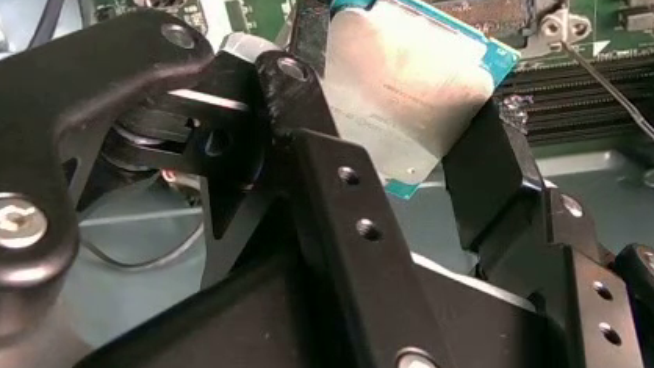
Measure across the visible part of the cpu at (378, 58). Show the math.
Real size ≈ 4.2 cm
Endpoints: (330, 20), (464, 128)
Apparent size = √((464 - 330)² + (128 - 20)²) = 172 px
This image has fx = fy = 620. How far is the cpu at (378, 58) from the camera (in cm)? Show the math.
Depth = focal length · real size / apparent size = 620 · 4.2 / 172 = 15.1 cm
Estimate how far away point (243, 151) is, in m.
0.114
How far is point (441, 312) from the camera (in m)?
0.081
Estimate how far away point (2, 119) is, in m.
0.073
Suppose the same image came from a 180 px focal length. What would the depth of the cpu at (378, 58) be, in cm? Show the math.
Depth = focal length · real size / apparent size = 180 · 4.2 / 172 = 4.4 cm
